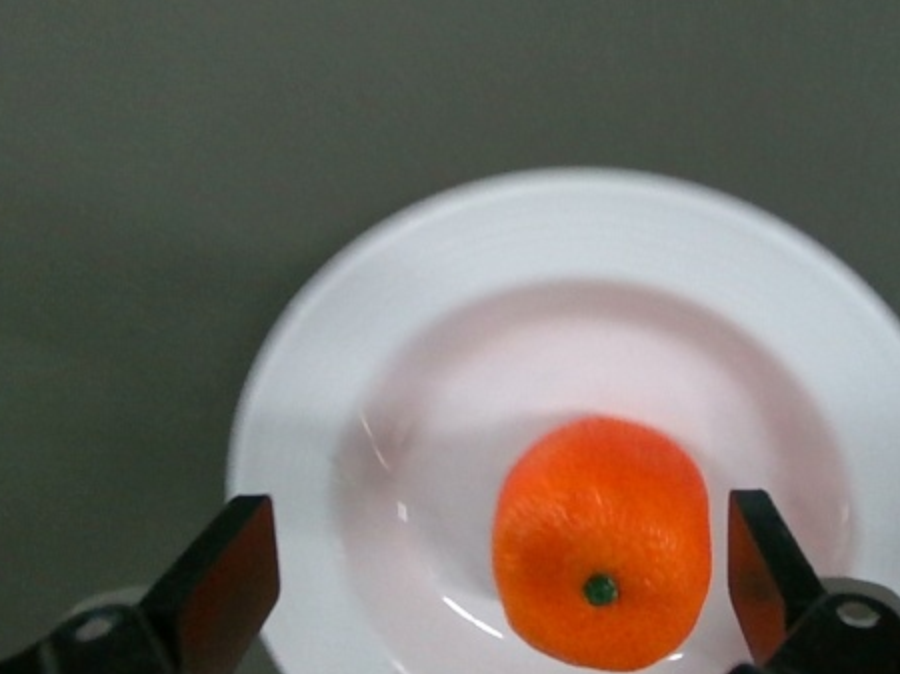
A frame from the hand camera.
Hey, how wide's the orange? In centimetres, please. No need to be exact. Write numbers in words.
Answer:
six centimetres
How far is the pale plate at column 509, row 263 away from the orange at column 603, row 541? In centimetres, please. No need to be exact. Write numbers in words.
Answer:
nine centimetres
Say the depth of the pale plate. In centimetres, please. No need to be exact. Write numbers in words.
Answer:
twenty-four centimetres
